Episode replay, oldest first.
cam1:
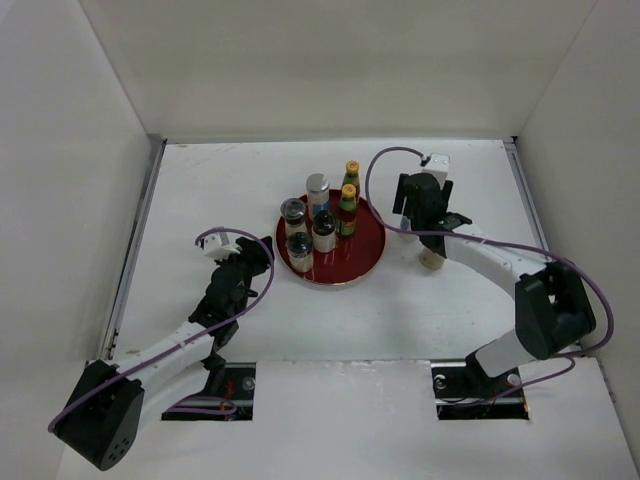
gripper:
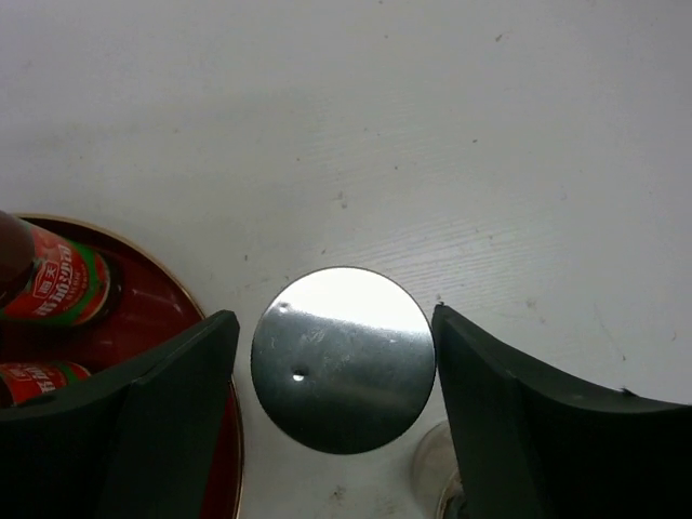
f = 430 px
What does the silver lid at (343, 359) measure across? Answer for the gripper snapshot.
About 2.2 inches
